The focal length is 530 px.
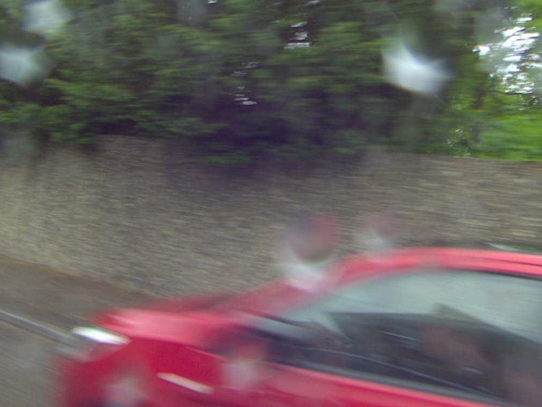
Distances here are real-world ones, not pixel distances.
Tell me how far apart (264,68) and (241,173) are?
1696mm

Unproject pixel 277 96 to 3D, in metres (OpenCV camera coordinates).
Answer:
(0.06, -1.05, 5.39)

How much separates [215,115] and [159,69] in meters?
1.05

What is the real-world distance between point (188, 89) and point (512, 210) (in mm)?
3656

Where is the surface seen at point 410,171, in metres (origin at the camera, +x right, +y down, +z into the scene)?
(1.53, -0.34, 5.91)

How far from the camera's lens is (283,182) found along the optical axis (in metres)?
6.68

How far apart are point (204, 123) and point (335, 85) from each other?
1.89 metres

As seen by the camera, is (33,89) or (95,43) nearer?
(95,43)

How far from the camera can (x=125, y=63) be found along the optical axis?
18.6ft

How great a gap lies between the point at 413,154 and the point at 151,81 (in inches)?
135

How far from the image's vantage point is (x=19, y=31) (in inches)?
305

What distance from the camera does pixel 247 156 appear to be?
21.5 ft

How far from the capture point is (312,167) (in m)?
6.54

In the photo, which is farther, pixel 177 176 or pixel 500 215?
pixel 177 176

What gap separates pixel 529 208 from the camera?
5.34 metres

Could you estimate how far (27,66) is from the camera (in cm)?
818

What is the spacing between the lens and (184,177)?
748 cm

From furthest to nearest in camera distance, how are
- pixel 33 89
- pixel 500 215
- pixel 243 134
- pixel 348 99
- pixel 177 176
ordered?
pixel 33 89
pixel 177 176
pixel 243 134
pixel 348 99
pixel 500 215

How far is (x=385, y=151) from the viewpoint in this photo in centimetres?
616

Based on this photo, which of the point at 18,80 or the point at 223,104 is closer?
the point at 223,104

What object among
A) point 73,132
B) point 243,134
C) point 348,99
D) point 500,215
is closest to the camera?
point 500,215

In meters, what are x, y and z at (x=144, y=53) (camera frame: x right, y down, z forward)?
(-1.32, -1.50, 5.49)

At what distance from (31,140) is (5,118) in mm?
676
